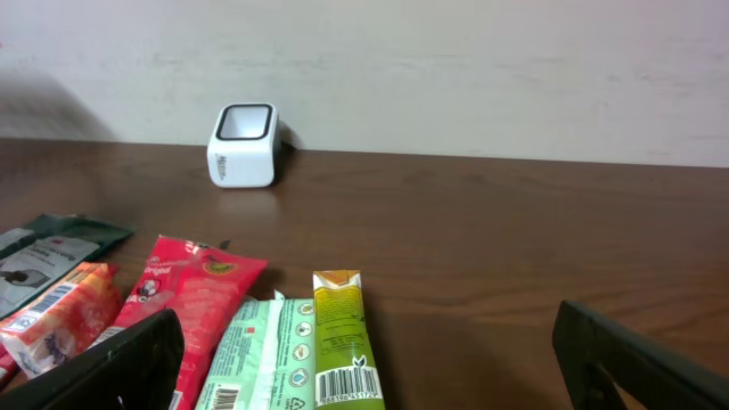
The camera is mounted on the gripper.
how far till the fingertips are even with the green packet seen at 262,369 -> 10.7cm
What two moves in the plane normal to the approach direction would put the TCP in line with the green packet seen at 262,369? -> 6.7cm left, 13.4cm down
How far must the fingertips go to be at the orange packet seen at 51,329? -> 27.2cm
What's the move from fingertips to the barcode seen at 345,383, per gripper axis? -> 0.9cm left, 10.0cm down, 6.9cm forward
